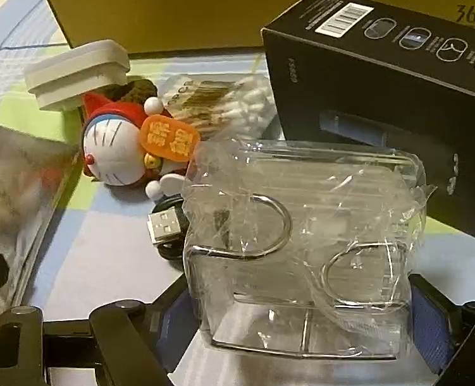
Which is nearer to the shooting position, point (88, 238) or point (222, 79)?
point (88, 238)

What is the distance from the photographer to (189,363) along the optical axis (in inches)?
7.57

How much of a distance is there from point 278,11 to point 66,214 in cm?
18.2

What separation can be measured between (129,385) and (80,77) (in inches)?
9.58

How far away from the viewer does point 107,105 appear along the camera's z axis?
24.5cm

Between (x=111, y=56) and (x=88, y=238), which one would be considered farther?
(x=111, y=56)

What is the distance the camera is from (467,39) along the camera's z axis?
164 millimetres

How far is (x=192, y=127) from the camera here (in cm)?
23.1

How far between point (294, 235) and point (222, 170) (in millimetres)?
27

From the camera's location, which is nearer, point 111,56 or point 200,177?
point 200,177

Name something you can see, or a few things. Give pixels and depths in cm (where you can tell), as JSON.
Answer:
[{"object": "clear plastic-wrapped pack", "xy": [303, 237]}, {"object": "black FLYCO box", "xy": [430, 105], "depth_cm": 16.3}, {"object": "black USB cable", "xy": [168, 229]}]

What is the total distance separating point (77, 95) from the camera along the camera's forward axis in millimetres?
280

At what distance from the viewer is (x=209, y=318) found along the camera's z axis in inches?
4.98

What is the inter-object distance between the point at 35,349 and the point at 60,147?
0.713 feet

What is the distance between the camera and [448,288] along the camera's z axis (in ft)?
0.61

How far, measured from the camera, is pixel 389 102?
0.18 m

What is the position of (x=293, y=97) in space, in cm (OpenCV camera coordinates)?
(2.6, -4.4, 21.4)

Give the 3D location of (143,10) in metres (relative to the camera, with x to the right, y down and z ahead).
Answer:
(-0.070, -0.127, 0.315)
